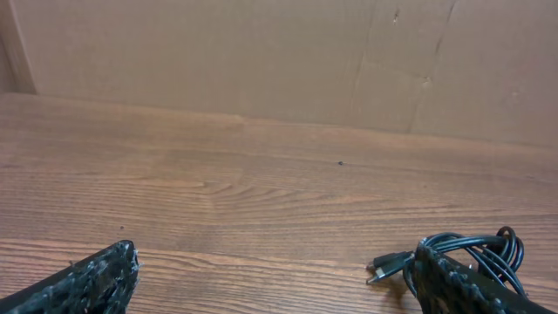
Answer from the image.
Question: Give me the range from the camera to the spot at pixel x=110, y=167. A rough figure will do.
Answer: The spot at pixel x=110, y=167 sits about 41 centimeters away.

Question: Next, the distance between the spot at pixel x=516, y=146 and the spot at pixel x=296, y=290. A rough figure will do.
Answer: 65 centimeters or so.

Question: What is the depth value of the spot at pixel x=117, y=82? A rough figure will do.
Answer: The camera is 59 centimeters from the spot at pixel x=117, y=82.

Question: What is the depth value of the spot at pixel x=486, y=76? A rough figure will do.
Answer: Roughly 58 centimeters.

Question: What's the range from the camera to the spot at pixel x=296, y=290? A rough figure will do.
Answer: 27 centimeters from the camera.

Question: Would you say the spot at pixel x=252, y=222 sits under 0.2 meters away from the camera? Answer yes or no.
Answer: no

